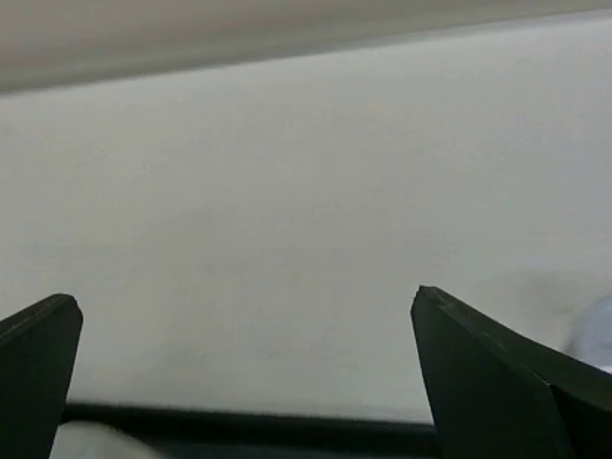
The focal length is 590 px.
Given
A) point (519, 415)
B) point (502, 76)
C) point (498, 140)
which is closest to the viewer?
point (519, 415)

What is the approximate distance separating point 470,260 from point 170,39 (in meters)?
0.347

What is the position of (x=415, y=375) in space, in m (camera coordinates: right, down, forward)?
(0.065, 0.088, 0.357)

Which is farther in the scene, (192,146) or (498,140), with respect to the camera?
(192,146)

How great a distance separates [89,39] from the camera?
0.556m

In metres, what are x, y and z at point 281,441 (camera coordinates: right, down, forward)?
(-0.015, 0.127, 0.349)

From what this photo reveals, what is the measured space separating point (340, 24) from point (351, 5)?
2.0cm

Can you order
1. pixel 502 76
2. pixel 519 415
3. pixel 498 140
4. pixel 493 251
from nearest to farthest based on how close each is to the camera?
pixel 519 415 → pixel 493 251 → pixel 498 140 → pixel 502 76

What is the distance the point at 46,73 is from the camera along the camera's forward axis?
562mm

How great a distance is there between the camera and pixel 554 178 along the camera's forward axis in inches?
16.01

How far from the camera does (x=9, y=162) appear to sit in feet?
1.674

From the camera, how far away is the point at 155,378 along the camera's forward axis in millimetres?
384

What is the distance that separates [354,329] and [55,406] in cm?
26.6

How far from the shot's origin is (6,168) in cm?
50.6

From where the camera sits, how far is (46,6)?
52.3 cm

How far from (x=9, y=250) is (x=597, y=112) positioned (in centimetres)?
46.1

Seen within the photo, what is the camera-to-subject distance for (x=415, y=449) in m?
0.333

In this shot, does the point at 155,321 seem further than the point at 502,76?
No

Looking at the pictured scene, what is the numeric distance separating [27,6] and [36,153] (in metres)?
0.142

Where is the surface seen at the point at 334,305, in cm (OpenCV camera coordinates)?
(1.9, 5.0, 38.8)

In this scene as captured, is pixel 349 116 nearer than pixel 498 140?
No

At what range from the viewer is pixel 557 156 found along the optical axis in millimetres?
415

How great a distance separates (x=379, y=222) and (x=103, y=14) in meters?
0.329
